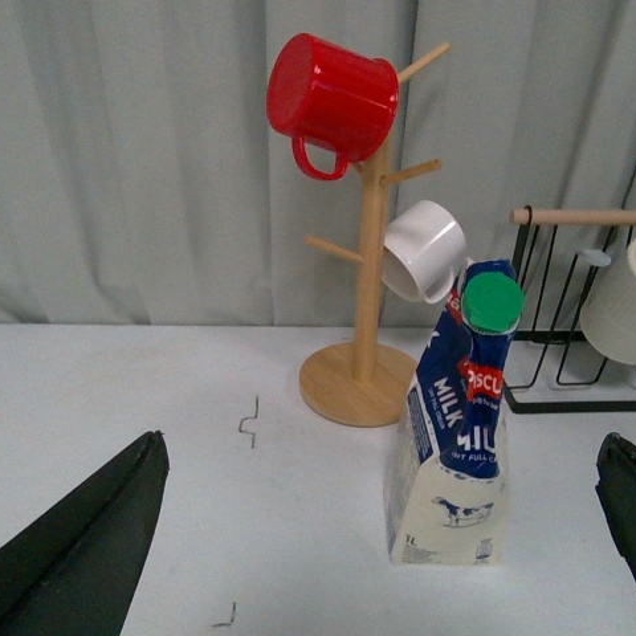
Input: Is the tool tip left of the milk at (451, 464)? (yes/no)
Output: yes
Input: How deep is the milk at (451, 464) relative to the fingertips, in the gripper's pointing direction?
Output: about 136 millimetres
